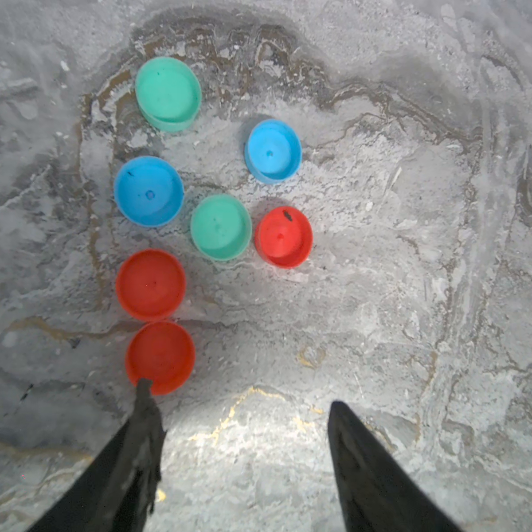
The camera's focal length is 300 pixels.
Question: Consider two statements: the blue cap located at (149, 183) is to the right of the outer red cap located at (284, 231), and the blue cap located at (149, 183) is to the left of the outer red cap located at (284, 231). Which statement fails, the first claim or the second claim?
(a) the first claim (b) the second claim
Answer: (a)

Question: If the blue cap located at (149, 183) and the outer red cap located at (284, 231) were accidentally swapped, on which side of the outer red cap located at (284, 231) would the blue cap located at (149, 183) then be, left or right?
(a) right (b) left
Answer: (a)

